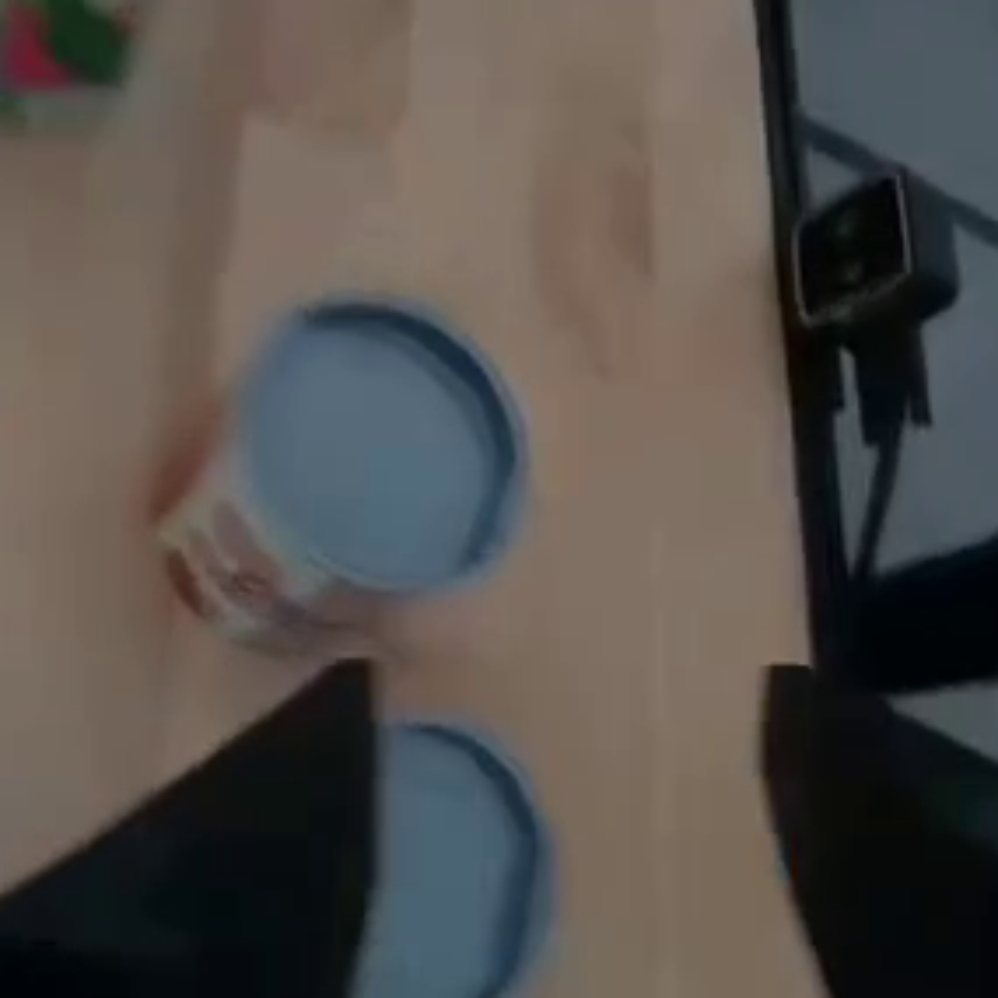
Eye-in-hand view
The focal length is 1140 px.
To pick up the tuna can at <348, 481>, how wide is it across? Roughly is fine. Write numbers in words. Sixty millimetres
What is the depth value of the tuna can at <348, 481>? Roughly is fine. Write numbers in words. Two hundred thirty millimetres
